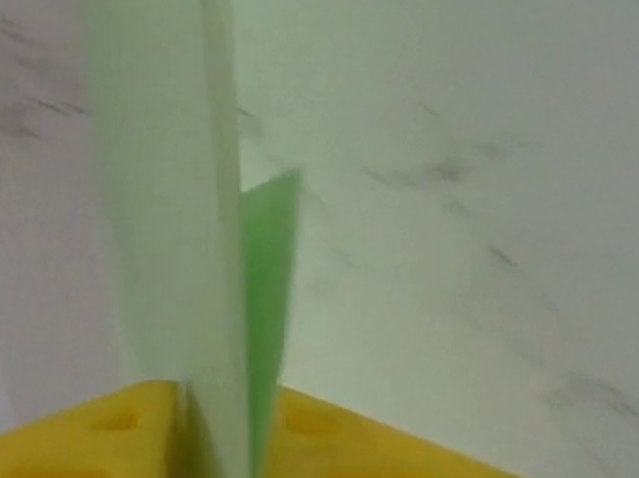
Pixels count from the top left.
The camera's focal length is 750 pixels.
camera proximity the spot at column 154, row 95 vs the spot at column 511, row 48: The spot at column 511, row 48.
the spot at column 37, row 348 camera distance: 15.9 centimetres.
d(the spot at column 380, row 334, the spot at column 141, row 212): 5.4 centimetres.
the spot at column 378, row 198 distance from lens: 13.2 centimetres.
